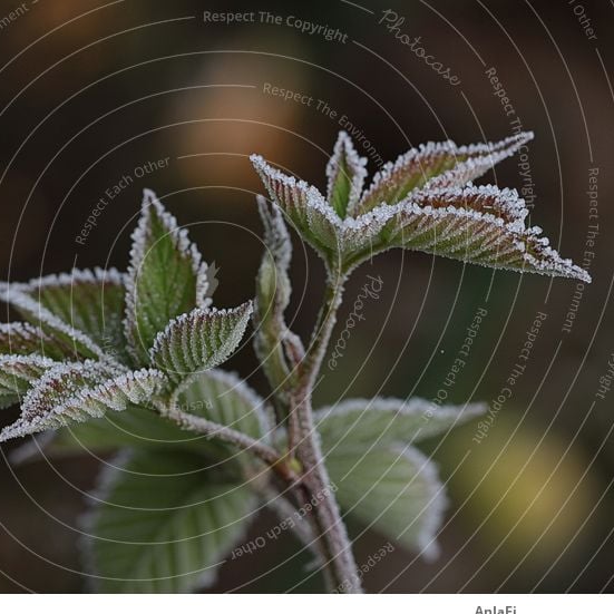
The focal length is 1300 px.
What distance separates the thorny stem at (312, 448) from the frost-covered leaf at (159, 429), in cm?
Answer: 4.4 centimetres.
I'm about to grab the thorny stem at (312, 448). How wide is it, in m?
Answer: 0.004 metres.
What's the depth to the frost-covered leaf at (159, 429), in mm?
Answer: 226 millimetres.
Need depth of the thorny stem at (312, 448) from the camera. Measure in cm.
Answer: 18.9 centimetres.
